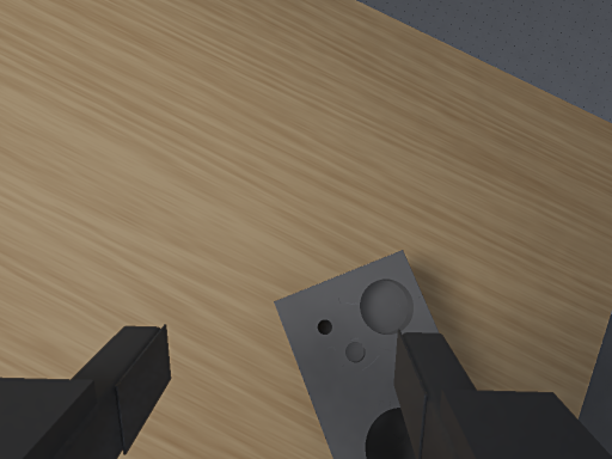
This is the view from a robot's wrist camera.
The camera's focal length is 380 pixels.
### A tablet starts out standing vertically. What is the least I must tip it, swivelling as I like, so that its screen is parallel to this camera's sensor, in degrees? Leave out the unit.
79

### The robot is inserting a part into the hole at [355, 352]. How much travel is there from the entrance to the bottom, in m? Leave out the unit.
0.003

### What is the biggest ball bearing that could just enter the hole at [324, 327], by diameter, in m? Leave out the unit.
0.008

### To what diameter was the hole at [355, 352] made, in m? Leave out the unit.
0.011

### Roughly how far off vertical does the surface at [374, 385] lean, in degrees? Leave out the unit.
90

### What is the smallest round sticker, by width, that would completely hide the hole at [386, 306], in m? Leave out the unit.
0.030

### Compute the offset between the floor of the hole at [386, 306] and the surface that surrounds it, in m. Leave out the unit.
0.009

